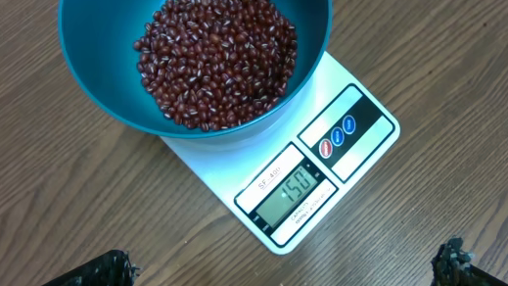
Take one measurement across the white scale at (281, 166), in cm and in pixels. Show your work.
True size ≈ 15.0 cm
Edge pixels: (221, 199), (348, 72)
Size in the image = √((348 - 221)² + (199 - 72)²) = 180 px
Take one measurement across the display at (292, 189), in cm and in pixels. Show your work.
True size ≈ 5.1 cm
Edge pixels: (264, 218), (309, 173)
Size in the image = √((309 - 264)² + (218 - 173)²) = 64 px
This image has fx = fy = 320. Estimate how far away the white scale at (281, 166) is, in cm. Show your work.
Distance = focal length × true size / size in the image = 320 × 15.0 / 180 = 26.7 cm
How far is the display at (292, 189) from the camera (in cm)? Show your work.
Distance = focal length × true size / size in the image = 320 × 5.1 / 64 = 25.5 cm
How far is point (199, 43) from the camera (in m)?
0.236
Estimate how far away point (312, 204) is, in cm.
25.9
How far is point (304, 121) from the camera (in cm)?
26.4
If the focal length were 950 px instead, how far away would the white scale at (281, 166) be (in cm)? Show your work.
Distance = focal length × true size / size in the image = 950 × 15.0 / 180 = 79.2 cm
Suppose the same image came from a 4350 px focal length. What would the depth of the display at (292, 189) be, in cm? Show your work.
Distance = focal length × true size / size in the image = 4350 × 5.1 / 64 = 346.6 cm
